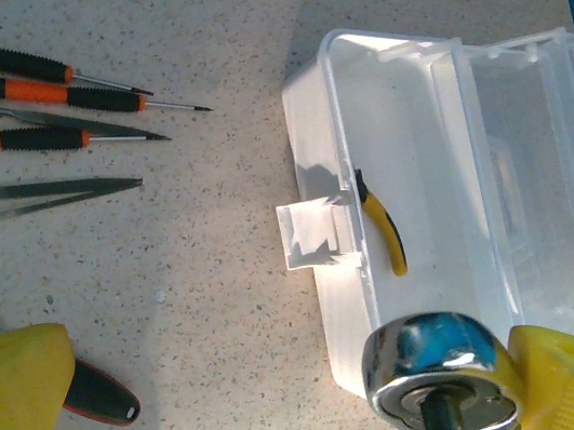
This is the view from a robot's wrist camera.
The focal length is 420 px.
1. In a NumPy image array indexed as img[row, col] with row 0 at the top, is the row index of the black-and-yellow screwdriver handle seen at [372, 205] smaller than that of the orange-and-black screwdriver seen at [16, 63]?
no
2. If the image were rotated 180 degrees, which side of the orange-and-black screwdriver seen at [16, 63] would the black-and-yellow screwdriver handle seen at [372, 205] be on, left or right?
left
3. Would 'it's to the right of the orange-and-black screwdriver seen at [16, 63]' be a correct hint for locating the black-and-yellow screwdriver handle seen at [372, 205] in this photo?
yes
